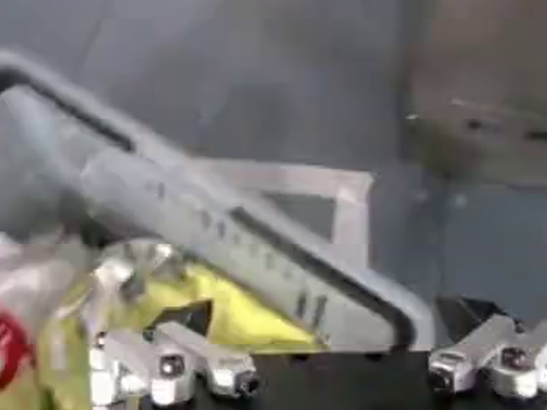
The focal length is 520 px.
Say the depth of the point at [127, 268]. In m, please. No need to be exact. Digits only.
0.53
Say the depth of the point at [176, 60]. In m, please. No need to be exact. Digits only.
0.85
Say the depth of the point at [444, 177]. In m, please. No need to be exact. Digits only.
0.69
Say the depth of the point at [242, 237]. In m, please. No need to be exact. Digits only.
0.43
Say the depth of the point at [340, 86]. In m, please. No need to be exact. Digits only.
0.80
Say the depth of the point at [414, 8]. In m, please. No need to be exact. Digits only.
0.89
